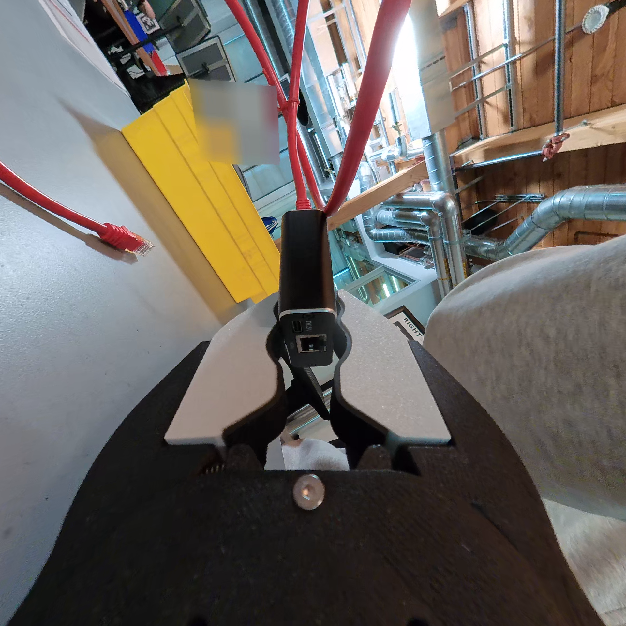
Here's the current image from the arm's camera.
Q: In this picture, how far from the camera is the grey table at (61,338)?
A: About 4.0 inches from the camera.
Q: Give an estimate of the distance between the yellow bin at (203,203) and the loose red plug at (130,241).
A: Looks like 8.7 inches.
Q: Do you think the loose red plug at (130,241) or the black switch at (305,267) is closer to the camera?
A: The black switch, by the look of it.
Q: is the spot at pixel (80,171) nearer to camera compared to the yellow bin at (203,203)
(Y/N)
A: Y
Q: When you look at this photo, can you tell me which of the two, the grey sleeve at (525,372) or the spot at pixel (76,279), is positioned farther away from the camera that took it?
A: The grey sleeve at (525,372) is the more distant one.
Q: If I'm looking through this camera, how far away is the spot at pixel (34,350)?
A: Somewhere near 3.6 inches.
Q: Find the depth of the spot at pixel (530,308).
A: Approximately 7.1 inches.
